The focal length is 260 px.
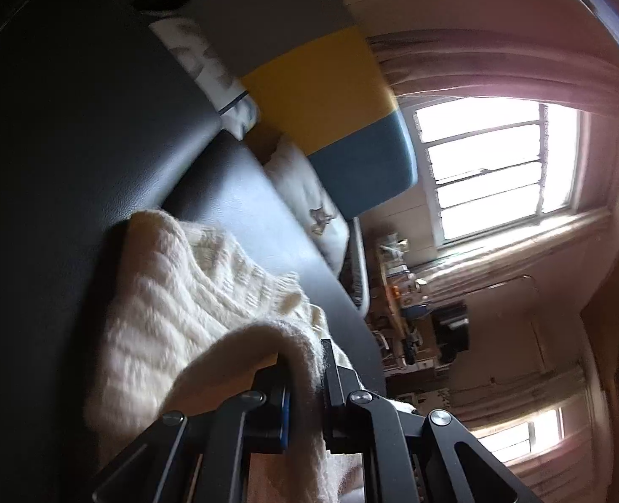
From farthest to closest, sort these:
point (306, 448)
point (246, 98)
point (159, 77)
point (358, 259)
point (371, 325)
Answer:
point (371, 325) → point (358, 259) → point (246, 98) → point (159, 77) → point (306, 448)

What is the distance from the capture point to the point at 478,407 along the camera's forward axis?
2070 millimetres

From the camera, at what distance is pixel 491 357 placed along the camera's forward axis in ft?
7.539

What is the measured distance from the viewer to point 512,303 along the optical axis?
214.5 cm

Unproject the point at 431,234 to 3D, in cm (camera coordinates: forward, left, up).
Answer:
(166.1, -85.1, 13.6)

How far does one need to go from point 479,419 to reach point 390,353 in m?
1.674

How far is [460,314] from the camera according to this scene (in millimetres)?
2277

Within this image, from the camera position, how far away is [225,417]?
0.205 ft

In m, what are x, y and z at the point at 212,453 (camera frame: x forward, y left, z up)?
(0.047, 0.025, -0.051)

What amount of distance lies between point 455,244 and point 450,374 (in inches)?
68.80

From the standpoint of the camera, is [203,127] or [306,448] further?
[203,127]

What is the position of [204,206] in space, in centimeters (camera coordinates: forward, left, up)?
(24.9, 10.8, 4.8)

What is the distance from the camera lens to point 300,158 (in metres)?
0.820

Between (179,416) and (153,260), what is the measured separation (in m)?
0.110

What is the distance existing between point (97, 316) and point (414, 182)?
1.213 metres

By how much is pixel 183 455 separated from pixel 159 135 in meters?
0.264

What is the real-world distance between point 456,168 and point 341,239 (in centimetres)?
95.8

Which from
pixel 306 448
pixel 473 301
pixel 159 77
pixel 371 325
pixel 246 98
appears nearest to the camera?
pixel 306 448

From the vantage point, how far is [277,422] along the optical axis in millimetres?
67

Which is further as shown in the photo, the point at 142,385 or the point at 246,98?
the point at 246,98

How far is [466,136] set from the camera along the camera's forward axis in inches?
45.72

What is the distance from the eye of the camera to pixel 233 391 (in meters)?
0.105

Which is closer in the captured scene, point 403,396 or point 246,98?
point 246,98
